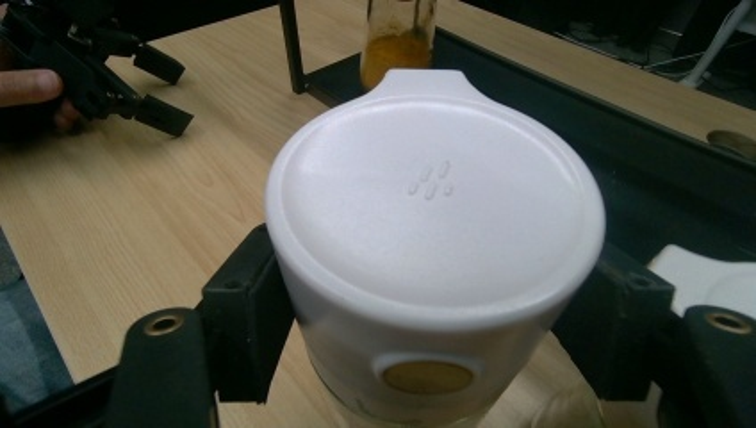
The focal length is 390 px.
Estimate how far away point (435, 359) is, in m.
0.061
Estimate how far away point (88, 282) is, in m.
0.240
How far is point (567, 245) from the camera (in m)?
0.064
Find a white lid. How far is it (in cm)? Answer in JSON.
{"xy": [434, 207], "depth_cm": 6.9}
